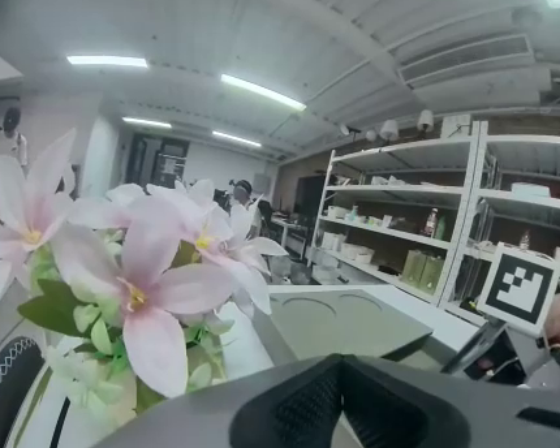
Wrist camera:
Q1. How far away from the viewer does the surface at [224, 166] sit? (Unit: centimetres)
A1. 603

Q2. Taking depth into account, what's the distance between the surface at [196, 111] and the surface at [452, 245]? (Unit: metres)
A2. 5.37

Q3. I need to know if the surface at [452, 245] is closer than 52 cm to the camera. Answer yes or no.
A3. No.

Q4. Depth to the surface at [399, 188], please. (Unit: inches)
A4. 63

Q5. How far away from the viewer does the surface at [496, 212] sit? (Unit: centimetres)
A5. 108

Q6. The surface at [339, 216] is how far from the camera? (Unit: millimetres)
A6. 2449

